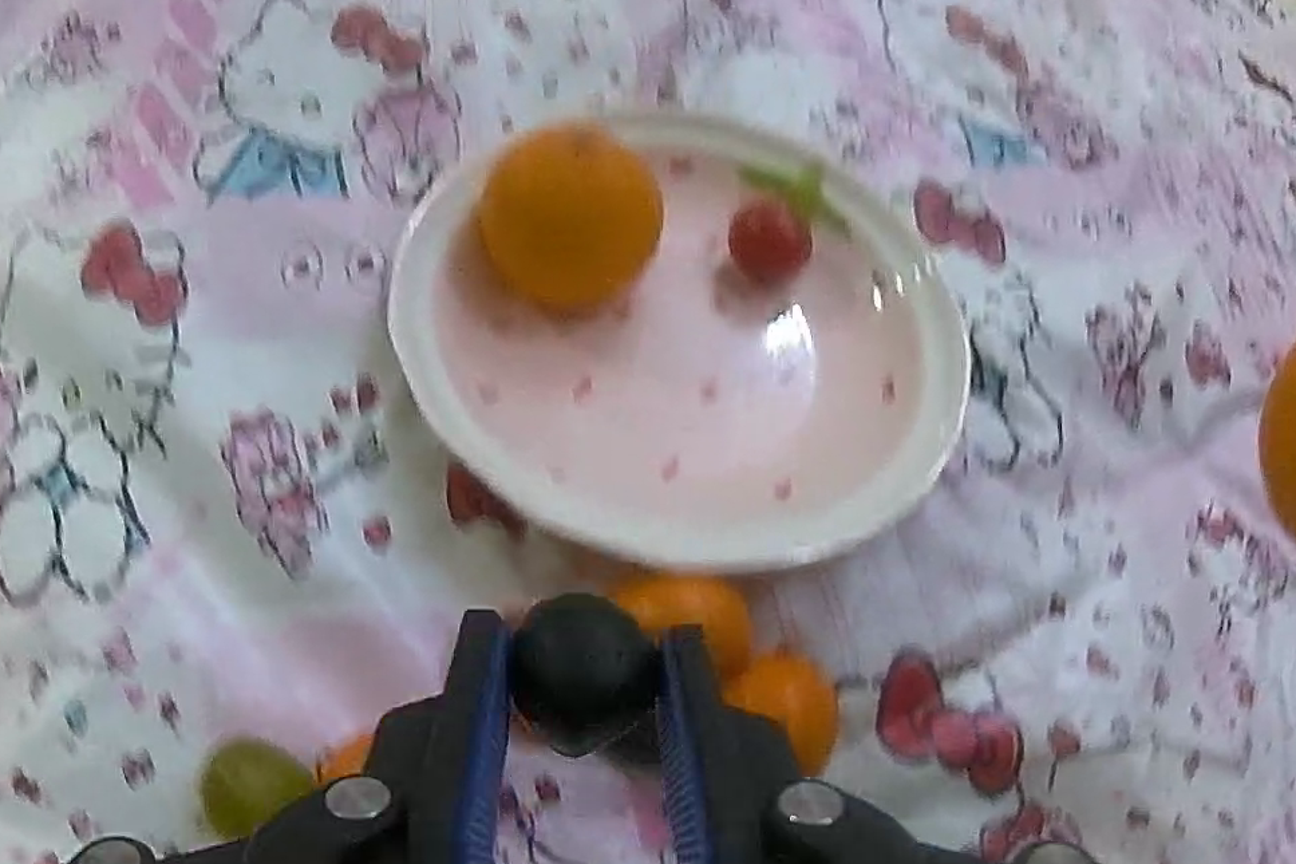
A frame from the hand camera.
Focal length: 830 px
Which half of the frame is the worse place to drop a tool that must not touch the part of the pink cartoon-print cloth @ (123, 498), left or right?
left
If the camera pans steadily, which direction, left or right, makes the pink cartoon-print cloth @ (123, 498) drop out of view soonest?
right
